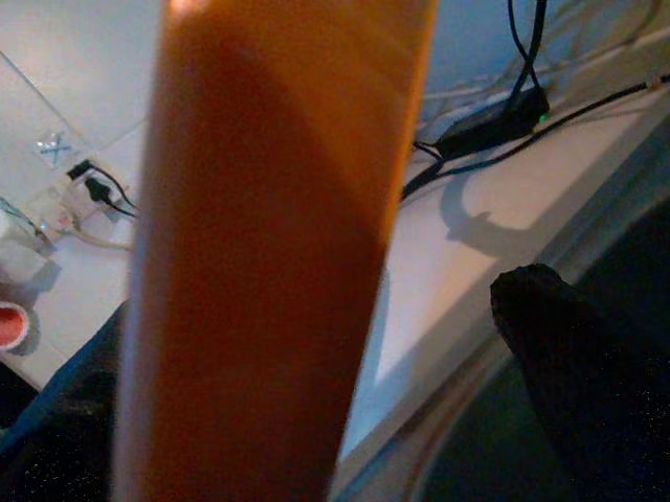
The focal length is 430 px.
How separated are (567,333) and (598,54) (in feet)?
1.385

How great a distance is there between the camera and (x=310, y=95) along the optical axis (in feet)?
0.175

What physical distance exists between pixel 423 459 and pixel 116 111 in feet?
2.509

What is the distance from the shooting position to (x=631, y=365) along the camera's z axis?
6.4 centimetres

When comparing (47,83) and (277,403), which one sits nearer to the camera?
(277,403)

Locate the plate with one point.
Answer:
(272, 240)

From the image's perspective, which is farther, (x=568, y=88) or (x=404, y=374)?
(x=568, y=88)

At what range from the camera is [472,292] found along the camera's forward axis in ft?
0.978

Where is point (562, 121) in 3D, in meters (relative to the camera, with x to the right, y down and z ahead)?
(0.219, -0.120, 0.400)

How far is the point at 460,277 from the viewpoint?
322mm

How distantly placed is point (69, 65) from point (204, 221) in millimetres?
849

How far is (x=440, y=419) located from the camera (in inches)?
9.08

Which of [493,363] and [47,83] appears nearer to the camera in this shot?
[493,363]

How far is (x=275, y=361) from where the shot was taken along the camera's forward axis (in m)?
0.054

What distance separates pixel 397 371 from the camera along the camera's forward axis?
0.926 feet

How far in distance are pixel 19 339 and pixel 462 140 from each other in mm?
773

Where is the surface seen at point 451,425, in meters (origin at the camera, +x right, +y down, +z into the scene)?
(0.062, 0.098, 0.225)

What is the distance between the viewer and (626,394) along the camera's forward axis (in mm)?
62
